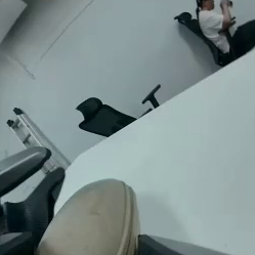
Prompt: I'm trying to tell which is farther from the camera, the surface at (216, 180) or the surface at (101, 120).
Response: The surface at (101, 120).

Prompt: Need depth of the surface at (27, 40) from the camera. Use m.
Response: 2.06 meters.

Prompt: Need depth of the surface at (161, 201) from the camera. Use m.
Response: 0.18 meters.

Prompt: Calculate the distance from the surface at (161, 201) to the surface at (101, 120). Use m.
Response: 1.35 meters.

